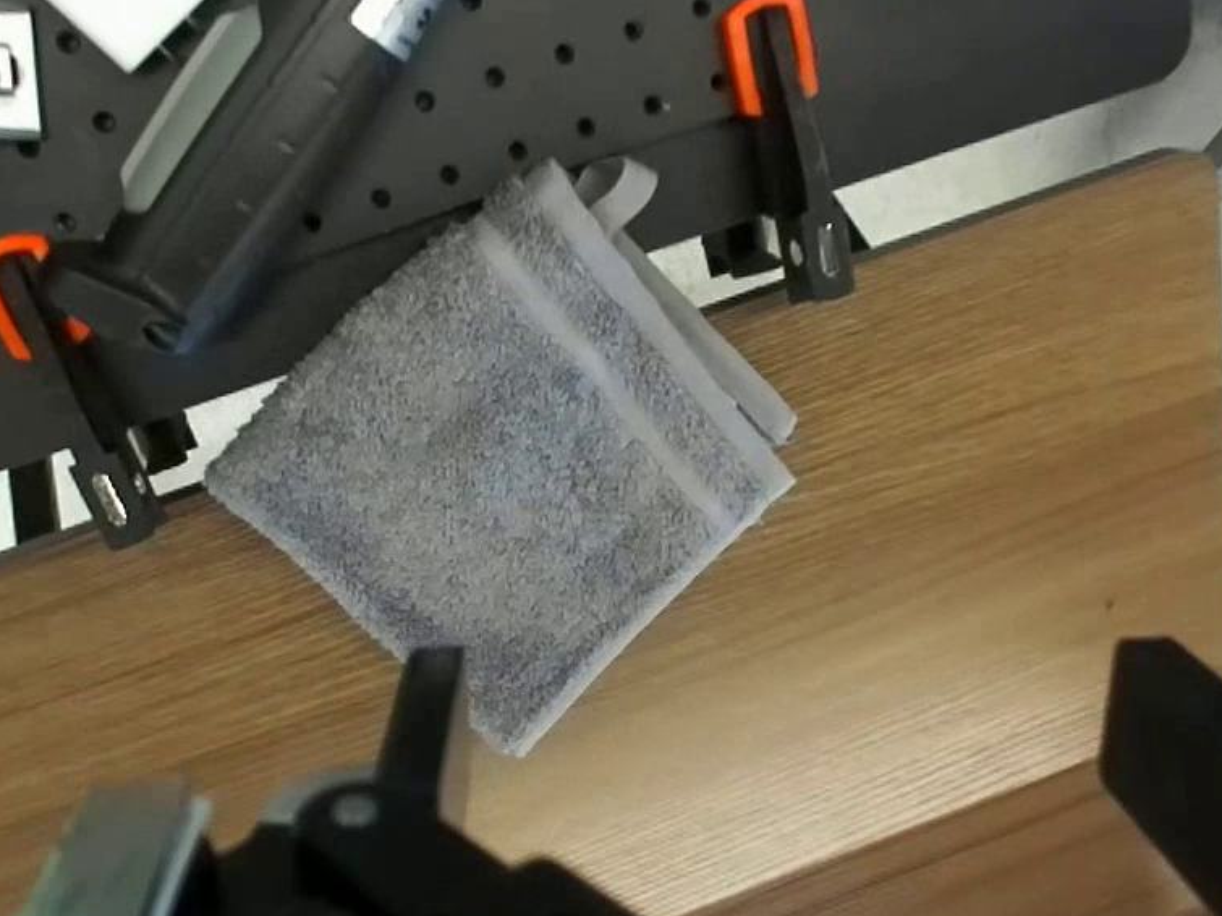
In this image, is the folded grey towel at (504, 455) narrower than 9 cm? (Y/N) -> N
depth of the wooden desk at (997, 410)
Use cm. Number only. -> 51.2
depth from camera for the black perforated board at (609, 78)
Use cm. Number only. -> 42.1
